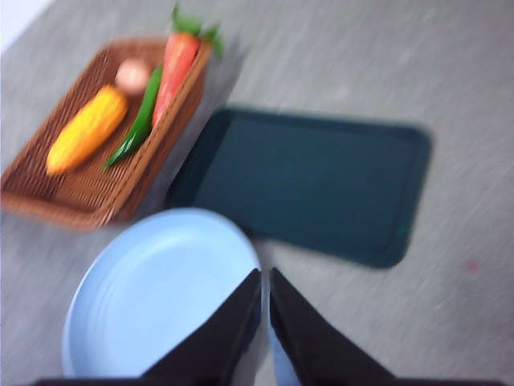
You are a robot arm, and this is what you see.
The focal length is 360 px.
In the image seen by the wrist camera, must the arm shift upward or downward to aim at the plate located at (152, 297)?
down
Is the plate located at (152, 297) located on the left relative to the gripper in this image?
yes
Left or right: which way must the jaws travel to line up with the black tray located at (321, 182)?
right
Depth of the plate located at (152, 297) from the viewer (inches)? Leave out the unit.
14.3
